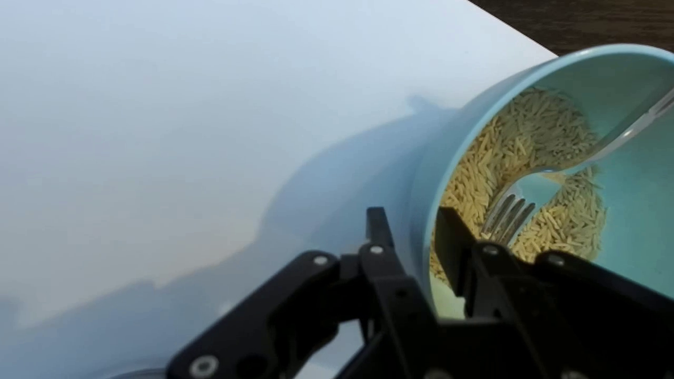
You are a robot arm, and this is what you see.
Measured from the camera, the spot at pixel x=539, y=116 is 8.0 in away.
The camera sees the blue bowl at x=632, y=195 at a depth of 8.4 in.
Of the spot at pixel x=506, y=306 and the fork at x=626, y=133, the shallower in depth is the spot at pixel x=506, y=306.
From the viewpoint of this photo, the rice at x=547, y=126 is 8.2 in away.
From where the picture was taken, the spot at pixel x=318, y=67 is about 7.4 in away.
